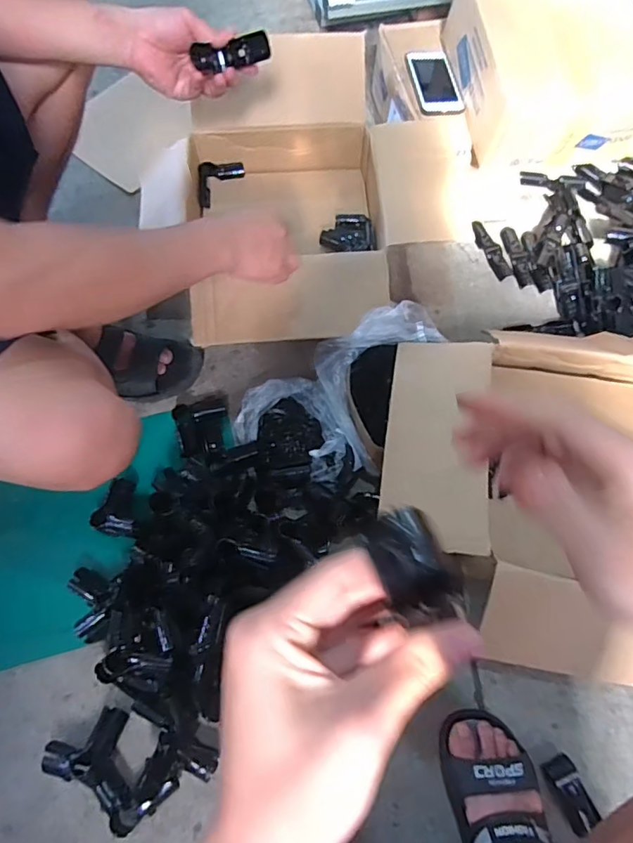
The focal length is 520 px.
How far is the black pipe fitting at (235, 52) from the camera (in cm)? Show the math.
Edges: (191, 61), (270, 46)
Actual size across the line of sight ≈ 10.5 cm
Size in pixels = √((270 − 191)² + (61 − 46)²) = 80 px
Depth = focal length × actual size / size in pixels = 520 × 10.5 / 80 = 68.2 cm
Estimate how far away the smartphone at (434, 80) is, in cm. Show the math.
Edges: (423, 52), (443, 115)
Actual size across the line of sight ≈ 12.3 cm
Size in pixels = √((443 − 423)² + (115 − 52)²) = 66 px
Depth = focal length × actual size / size in pixels = 520 × 12.3 / 66 = 96.9 cm
